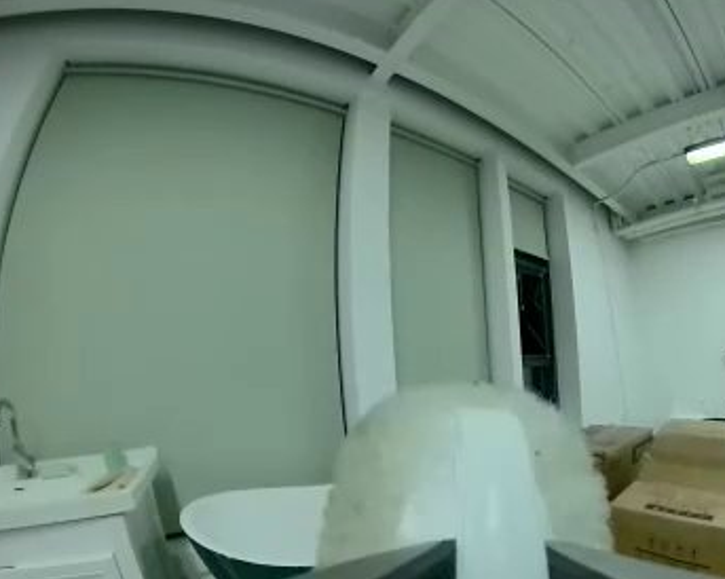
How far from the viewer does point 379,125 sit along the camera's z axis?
1810 mm

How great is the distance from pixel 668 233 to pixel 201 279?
3871 millimetres

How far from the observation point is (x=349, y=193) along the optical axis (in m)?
1.653

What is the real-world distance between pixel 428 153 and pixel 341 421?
1698 mm

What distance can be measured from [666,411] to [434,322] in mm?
2680

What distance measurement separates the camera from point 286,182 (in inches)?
65.70

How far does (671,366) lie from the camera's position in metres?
2.080

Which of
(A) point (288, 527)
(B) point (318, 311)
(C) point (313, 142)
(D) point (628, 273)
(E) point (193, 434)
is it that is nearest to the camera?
(A) point (288, 527)

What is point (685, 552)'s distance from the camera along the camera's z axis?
0.388 meters

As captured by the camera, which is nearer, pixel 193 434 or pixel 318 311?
pixel 193 434

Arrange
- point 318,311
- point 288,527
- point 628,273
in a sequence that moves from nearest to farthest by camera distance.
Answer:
point 288,527 < point 318,311 < point 628,273

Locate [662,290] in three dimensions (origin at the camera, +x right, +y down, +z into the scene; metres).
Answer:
(2.932, -0.195, 2.328)

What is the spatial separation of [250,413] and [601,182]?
3148 millimetres

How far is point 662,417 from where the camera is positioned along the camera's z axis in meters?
2.021

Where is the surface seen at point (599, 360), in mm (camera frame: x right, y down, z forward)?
(1915, 503, 2091)

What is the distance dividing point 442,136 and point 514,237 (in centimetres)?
89.0

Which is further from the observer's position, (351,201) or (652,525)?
(351,201)

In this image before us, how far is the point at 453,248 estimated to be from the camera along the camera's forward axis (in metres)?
1.979

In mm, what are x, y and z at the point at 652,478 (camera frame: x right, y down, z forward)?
(1117, 717, 752)

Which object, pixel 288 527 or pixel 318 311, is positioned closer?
pixel 288 527

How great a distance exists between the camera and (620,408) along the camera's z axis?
2.079 metres

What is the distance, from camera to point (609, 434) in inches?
51.41

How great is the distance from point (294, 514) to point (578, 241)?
2725 mm
